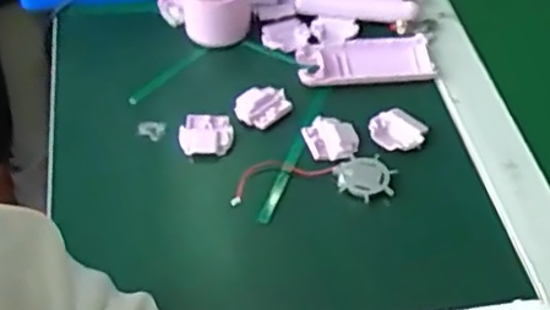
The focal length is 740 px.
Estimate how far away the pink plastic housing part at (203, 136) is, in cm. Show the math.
Opposite edges: (177, 136), (235, 136)
Physical span ≈ 4.2 cm
Apparent span = 235 - 177 = 58 px
Distance from the camera = focal length · physical span / apparent span = 740 · 4.2 / 58 = 53.6 cm
